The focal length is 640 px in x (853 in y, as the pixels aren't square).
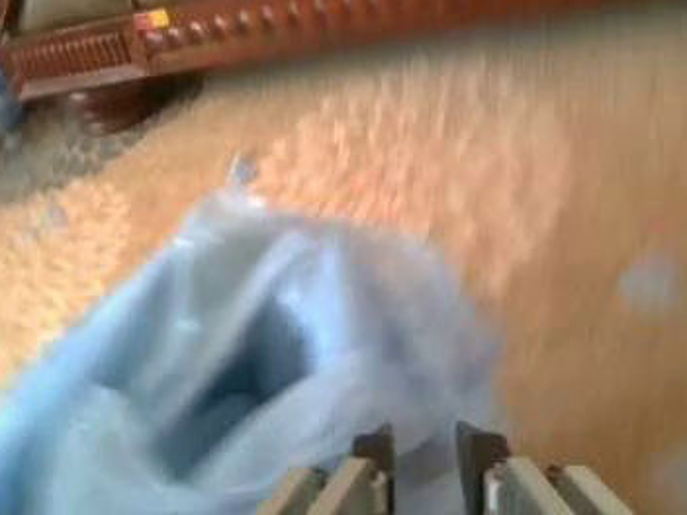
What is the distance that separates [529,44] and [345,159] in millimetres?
322

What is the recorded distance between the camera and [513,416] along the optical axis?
585mm

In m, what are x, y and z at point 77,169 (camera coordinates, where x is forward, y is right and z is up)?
(1.091, -0.442, 0.111)

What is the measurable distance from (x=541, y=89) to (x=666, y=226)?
10.75 inches

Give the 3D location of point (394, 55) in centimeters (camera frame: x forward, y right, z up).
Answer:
(104.6, 8.6, 25.0)

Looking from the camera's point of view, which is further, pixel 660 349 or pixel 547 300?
pixel 547 300

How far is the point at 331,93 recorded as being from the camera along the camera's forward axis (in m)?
1.023

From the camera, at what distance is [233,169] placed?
0.966m

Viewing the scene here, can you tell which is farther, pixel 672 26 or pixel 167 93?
pixel 167 93

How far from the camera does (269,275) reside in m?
0.323

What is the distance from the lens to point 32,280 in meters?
0.926

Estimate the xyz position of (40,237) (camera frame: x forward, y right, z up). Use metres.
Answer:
(0.995, -0.457, 0.023)

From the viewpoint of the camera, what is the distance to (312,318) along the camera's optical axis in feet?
0.992

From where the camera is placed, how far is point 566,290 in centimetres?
65.6

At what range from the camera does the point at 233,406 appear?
0.316 meters

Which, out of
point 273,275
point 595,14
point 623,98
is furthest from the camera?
point 595,14

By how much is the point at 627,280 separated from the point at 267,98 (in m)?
0.641

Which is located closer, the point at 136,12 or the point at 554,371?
the point at 554,371

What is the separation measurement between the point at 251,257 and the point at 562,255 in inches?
17.89

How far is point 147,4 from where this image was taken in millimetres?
986

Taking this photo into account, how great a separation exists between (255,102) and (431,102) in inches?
12.19

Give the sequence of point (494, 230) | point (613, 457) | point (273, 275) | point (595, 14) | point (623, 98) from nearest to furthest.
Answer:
point (273, 275), point (613, 457), point (494, 230), point (623, 98), point (595, 14)

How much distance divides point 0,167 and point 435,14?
0.801 metres
